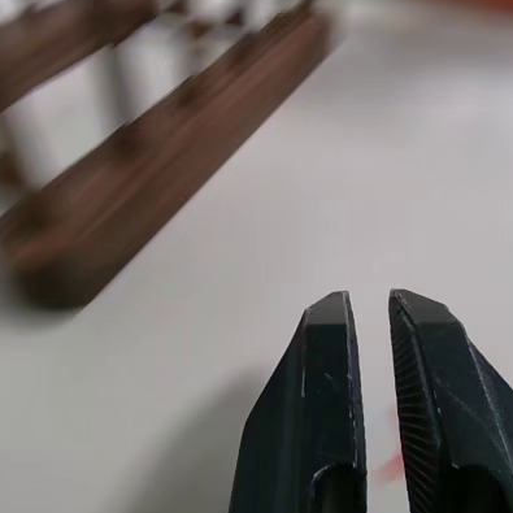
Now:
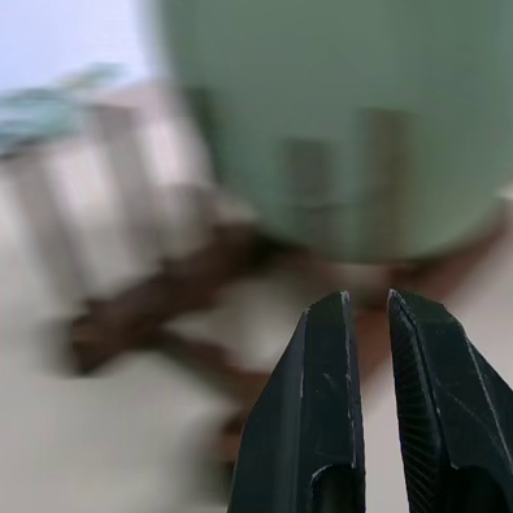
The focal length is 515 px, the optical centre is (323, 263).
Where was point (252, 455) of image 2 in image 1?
on the gripper
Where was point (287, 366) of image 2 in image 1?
on the gripper
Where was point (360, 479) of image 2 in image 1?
on the gripper
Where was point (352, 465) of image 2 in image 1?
on the gripper
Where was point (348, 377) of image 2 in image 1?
on the gripper
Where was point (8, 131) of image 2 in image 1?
out of view
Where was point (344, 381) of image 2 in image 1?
on the gripper
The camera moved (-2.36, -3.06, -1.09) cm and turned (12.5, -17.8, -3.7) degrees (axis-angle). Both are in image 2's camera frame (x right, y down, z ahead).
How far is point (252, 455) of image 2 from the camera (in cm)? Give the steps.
Match in image 1: it moves with the camera, so can't triangulate
Depth ≈ 6.3 cm
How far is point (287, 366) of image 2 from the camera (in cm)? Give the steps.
Match in image 1: it moves with the camera, so can't triangulate
Depth ≈ 7.4 cm
